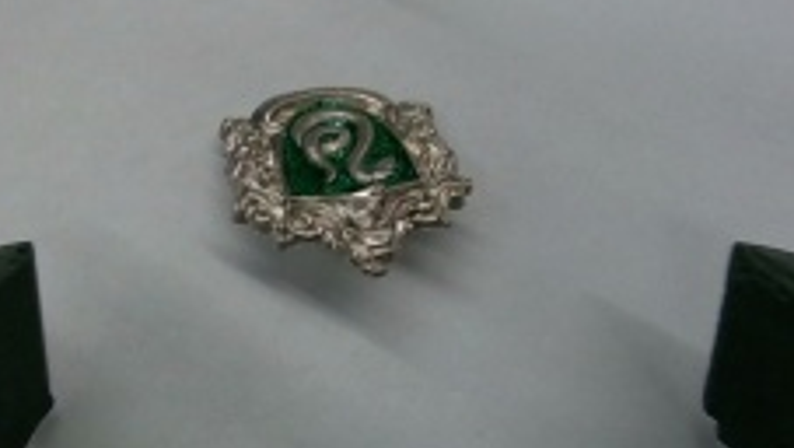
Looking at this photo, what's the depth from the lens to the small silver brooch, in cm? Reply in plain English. Roughly 10.7 cm.
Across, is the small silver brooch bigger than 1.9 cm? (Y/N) Y
